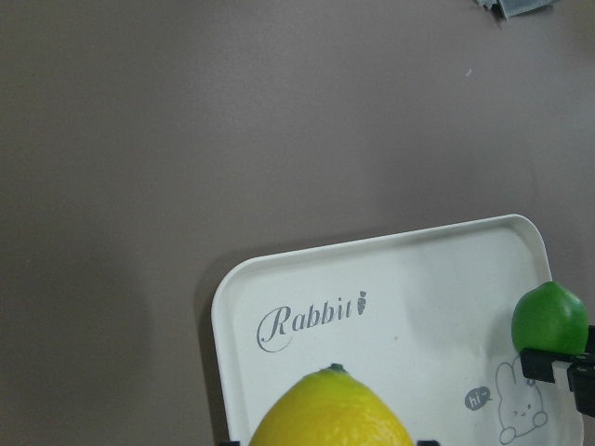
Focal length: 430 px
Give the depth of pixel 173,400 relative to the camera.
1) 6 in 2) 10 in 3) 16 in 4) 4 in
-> 2
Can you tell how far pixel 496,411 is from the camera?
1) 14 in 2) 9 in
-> 1
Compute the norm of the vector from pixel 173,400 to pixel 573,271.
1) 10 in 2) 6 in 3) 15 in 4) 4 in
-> 3
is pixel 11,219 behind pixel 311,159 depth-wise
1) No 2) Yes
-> 1
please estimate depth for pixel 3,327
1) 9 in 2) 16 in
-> 1
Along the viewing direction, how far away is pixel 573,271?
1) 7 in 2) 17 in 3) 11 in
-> 2
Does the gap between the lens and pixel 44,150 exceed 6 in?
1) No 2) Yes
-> 2
